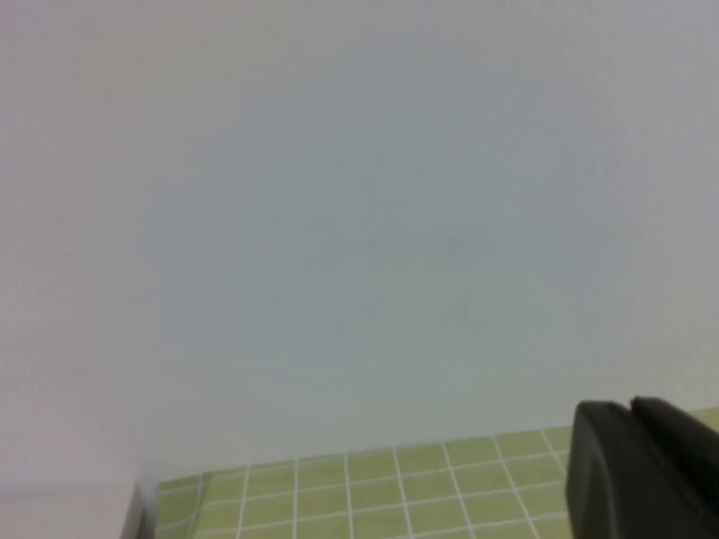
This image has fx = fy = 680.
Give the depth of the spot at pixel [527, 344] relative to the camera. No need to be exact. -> 63 cm
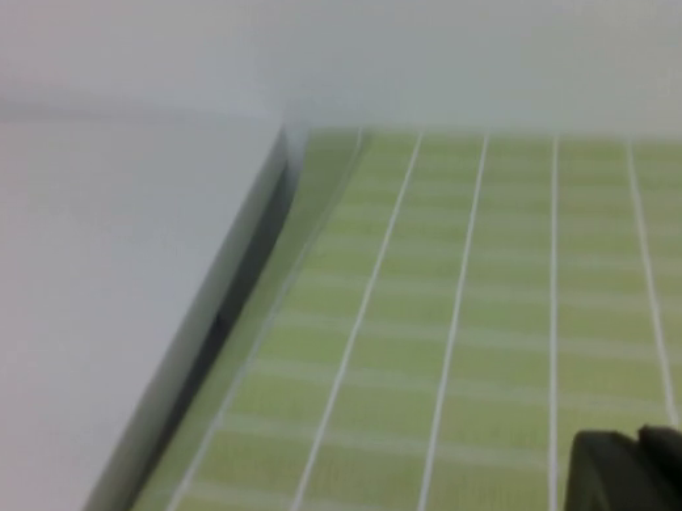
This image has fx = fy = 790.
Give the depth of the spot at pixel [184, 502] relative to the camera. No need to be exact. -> 28 cm
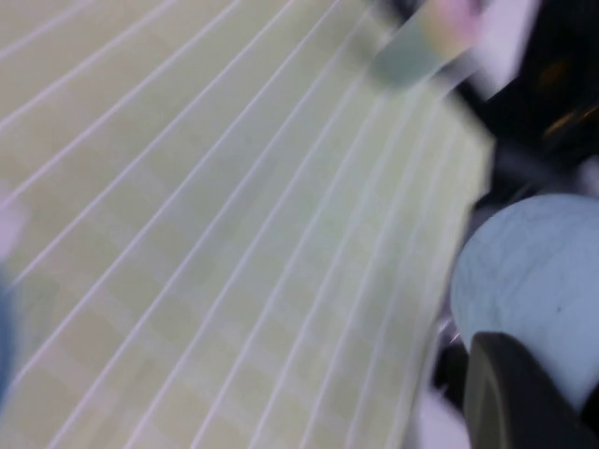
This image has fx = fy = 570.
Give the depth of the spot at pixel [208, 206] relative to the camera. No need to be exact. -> 47 cm
